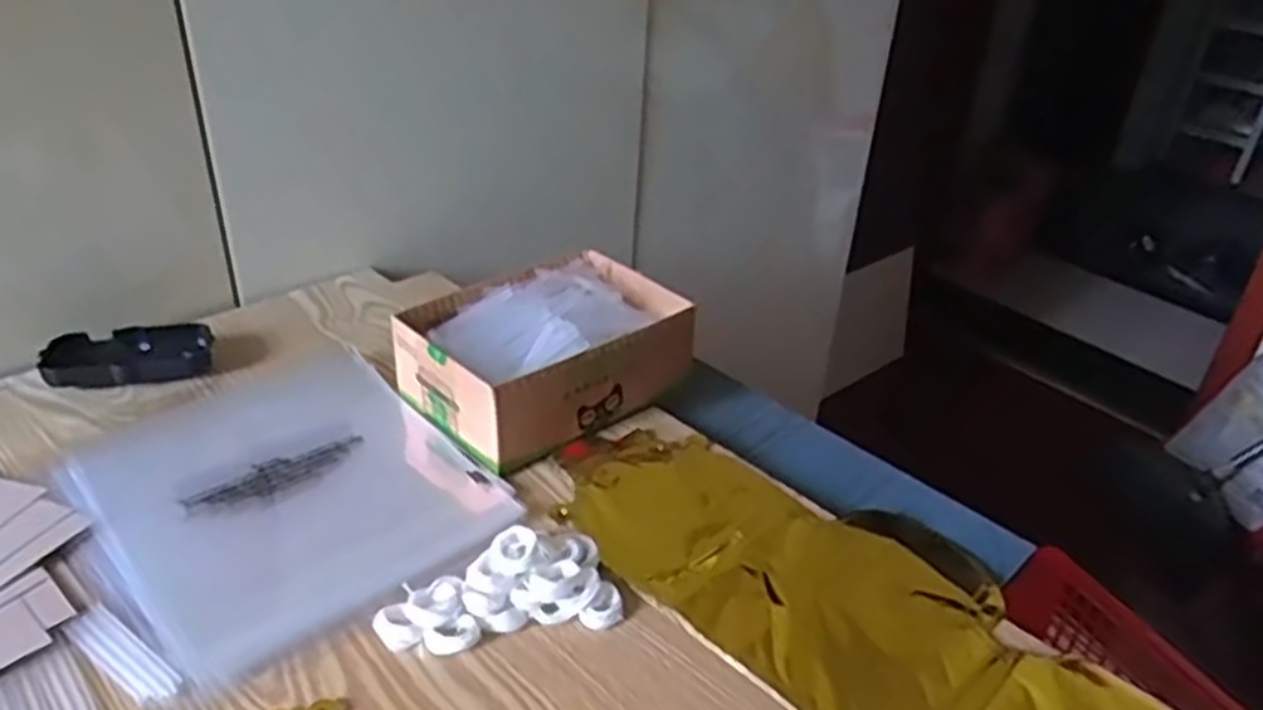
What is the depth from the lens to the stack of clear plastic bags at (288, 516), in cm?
57.7
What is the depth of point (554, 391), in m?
0.624
